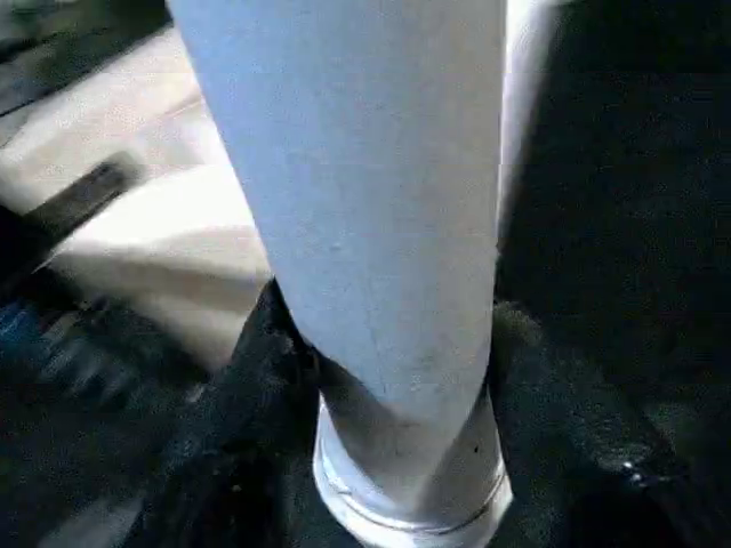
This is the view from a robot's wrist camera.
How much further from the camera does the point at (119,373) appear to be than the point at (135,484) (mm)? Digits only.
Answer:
38
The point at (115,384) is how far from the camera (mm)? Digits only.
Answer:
199
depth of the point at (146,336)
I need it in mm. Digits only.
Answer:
216
